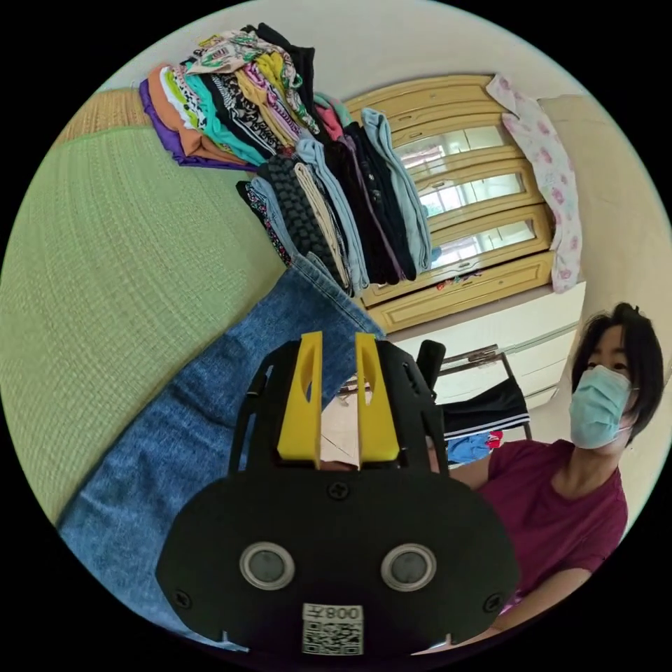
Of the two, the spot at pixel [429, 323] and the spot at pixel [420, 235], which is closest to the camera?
spot at pixel [420, 235]
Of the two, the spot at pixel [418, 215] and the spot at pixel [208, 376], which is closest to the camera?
spot at pixel [208, 376]
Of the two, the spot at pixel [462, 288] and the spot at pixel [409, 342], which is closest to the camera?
spot at pixel [462, 288]
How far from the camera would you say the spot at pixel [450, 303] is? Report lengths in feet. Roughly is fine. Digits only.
7
